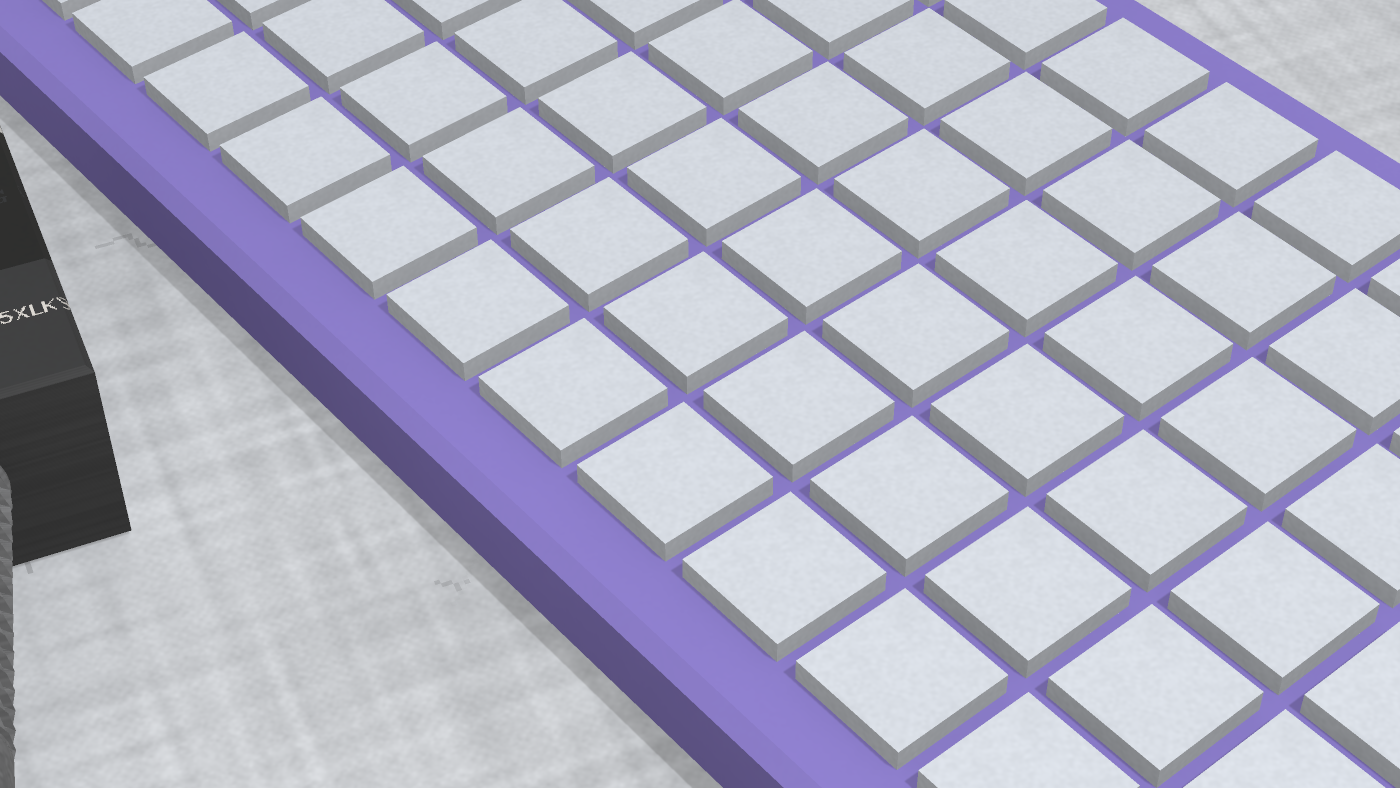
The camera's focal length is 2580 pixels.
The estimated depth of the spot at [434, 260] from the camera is 0.324 m.
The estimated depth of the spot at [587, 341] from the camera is 0.311 m.
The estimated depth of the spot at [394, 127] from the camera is 0.340 m.
